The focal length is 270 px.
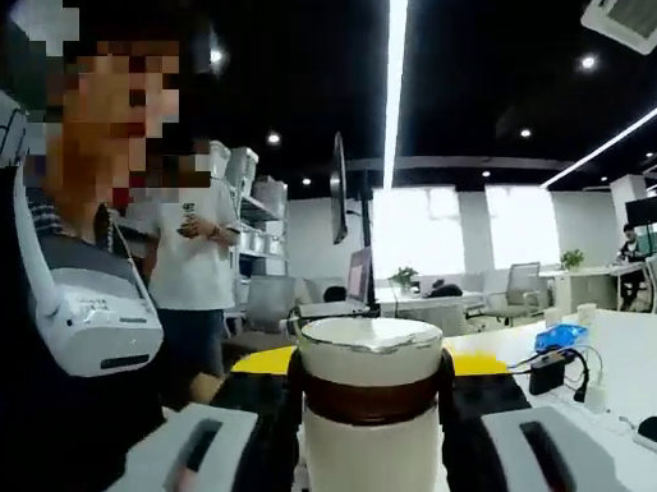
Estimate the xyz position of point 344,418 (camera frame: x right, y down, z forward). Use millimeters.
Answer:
(4, 62, 83)

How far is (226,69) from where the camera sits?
86.11 inches

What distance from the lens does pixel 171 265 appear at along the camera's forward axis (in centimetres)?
95.1

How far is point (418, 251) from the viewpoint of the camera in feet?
14.892

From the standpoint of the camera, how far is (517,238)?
4098 mm

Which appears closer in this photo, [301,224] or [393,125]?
[393,125]

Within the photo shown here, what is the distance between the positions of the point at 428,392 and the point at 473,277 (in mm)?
3763

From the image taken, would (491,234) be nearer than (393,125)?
No

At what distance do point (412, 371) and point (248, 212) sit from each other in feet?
9.771

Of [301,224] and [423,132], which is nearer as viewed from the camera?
[423,132]

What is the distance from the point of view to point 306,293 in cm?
249.6

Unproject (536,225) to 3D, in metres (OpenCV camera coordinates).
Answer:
(3.908, -0.347, 4.013)

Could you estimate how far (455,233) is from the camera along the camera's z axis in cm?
446.8

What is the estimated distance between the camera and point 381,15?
61.84 inches

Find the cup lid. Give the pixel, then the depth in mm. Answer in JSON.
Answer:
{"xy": [370, 372], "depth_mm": 82}

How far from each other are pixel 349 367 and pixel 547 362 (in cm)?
49.2

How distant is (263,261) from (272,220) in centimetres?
53.2

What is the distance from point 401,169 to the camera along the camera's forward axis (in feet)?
14.919
